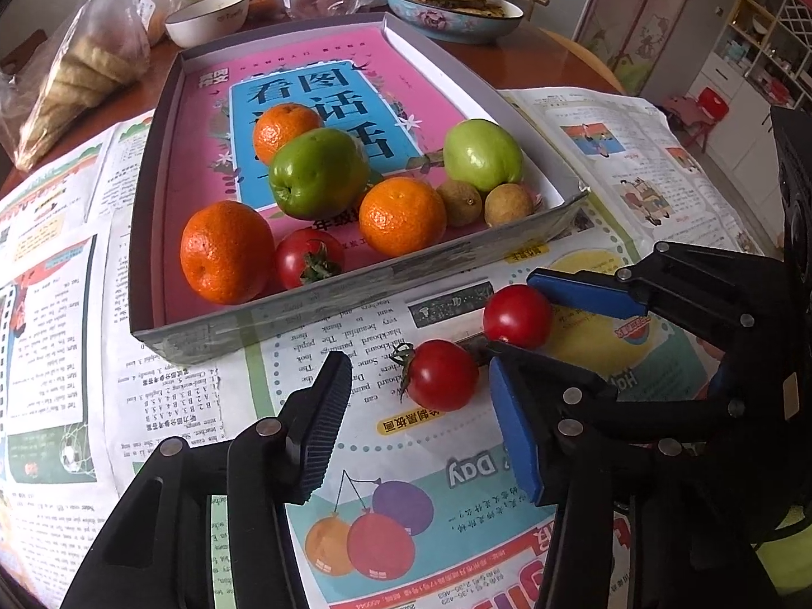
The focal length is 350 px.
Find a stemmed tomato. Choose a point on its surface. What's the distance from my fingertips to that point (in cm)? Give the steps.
Where the fingertips would meet: pixel (423, 361), depth ≈ 13.1 cm
Stemmed tomato: pixel (439, 374), depth ≈ 12.3 cm
Ahead = object depth − fingertip depth = 12.3 − 13.1 = -0.8 cm
Right of the fingertips ≈ 0.6 cm
Down from the fingertips ≈ 0.3 cm
Total distance = √(ahead² + right² + down²) = √((-0.8)² + 0.6² + 0.3²) = 1.0 cm
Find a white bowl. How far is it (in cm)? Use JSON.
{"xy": [207, 18], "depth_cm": 25.0}
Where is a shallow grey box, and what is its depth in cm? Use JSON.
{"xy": [341, 289], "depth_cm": 12.9}
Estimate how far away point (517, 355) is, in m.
0.131
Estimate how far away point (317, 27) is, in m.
0.279
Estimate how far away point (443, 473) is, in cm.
12.3
